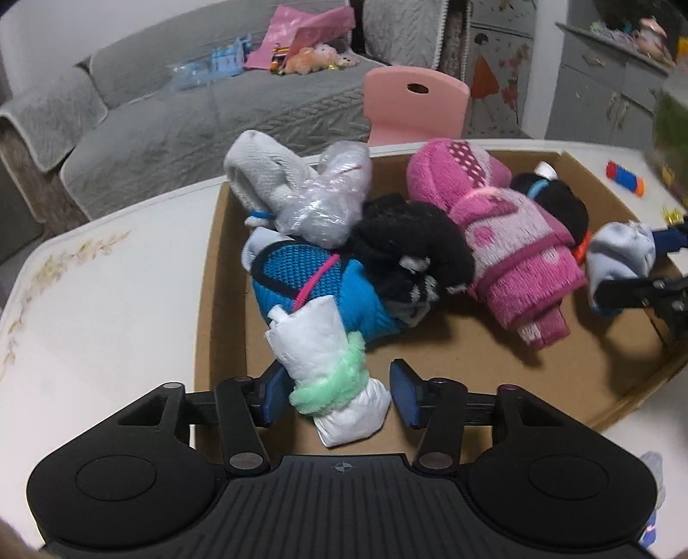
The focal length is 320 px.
Camera-to-point <336, 191> range? Use millimeters. 165
I'm checking: point <419, 271> further than 80 mm from the camera? (Y/N) Y
Between point <288, 138> and point <605, 228>, which is nearer the lens? point <605, 228>
Judge whether point <355, 471> lies more than 140 mm away from the camera. (Y/N) N
Find the distance between point <524, 294> and the camera. Use millimeters. 142
Find the distance between point <105, 203> and the camera. Use millimeters. 817
